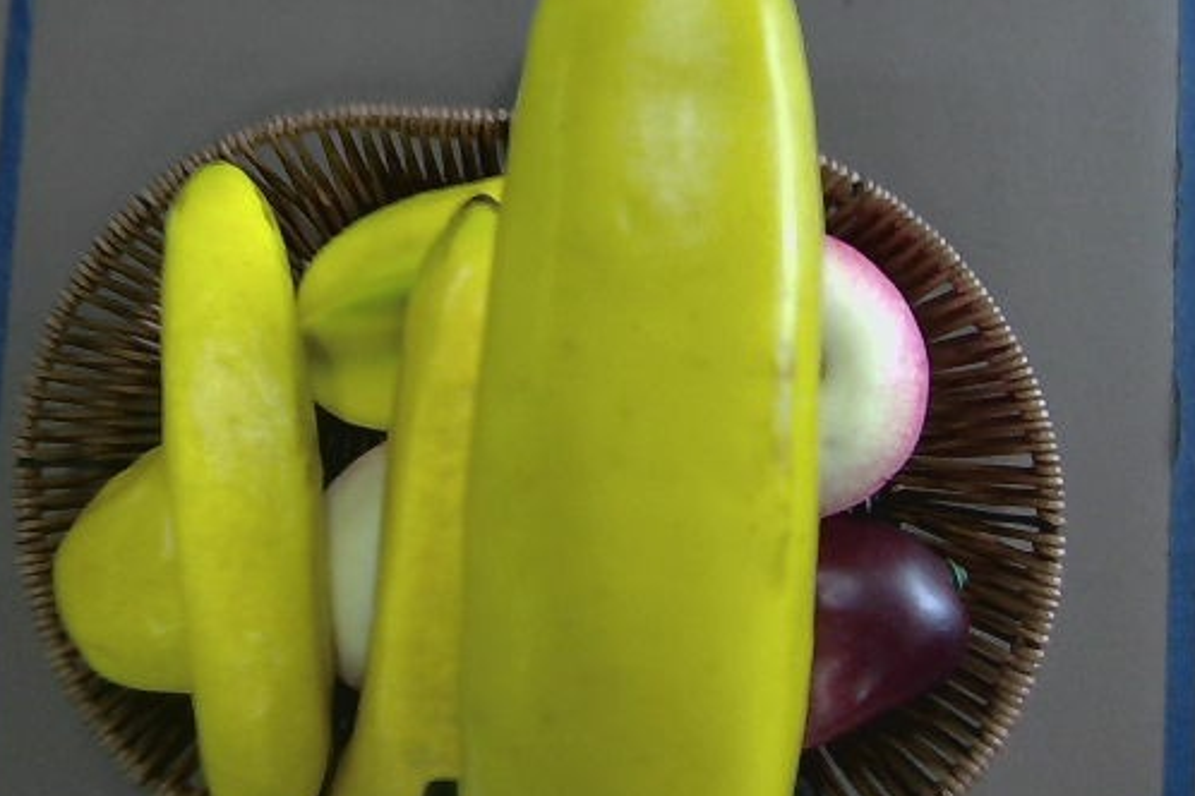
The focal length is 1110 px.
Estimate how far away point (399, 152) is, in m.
0.350
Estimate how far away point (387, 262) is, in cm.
31.1
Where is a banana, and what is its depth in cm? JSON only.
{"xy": [641, 511], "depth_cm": 12.7}
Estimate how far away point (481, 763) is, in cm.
13.9
